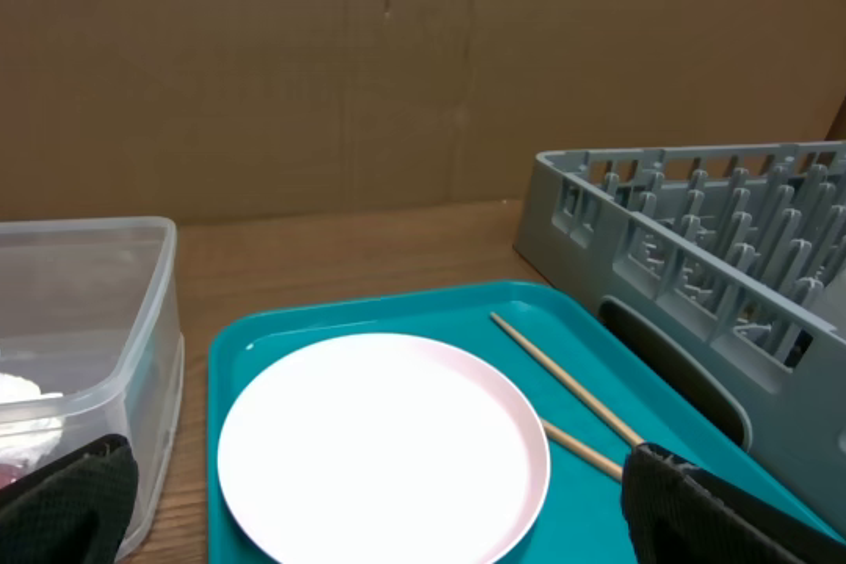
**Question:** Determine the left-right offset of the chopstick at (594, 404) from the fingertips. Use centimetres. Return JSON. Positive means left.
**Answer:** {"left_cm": -14.4}

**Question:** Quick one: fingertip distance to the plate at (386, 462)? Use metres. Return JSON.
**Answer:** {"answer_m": 0.214}

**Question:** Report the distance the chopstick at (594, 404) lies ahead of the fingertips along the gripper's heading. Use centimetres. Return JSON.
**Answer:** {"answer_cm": 20.2}

